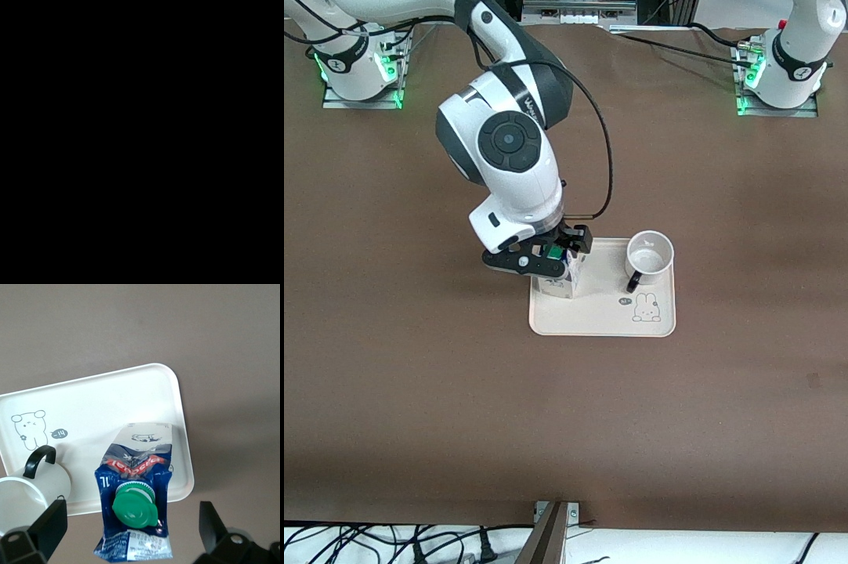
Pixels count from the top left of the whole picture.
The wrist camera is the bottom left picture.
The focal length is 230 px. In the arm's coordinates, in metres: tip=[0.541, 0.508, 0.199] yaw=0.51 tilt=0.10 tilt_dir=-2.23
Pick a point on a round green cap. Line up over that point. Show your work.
Round green cap: pixel (133, 511)
Spot straight below the gripper: (136, 503)
Offset right in the picture ≈ -0.003 m
Offset up in the picture ≈ -0.007 m
Picture right, in the arm's axes = (cos(yaw), sin(yaw)) = (cos(0.51), sin(0.51)) = (0.873, 0.488)
Picture up, in the arm's axes = (-sin(yaw), cos(yaw)) = (-0.488, 0.873)
Move = offset right * picture right + offset up * picture up = -0.003 * (0.873, 0.488) + (-0.007) * (-0.488, 0.873) = (0.001, -0.008) m
New position = tip + move = (0.541, 0.508) + (0.001, -0.008) = (0.542, 0.500) m
Distance to move = sqrt(0.001^2 + (-0.008)^2) = 0.008 m
Lined up to begin with (within 0.02 m)? 0.008 < 0.02, so yes
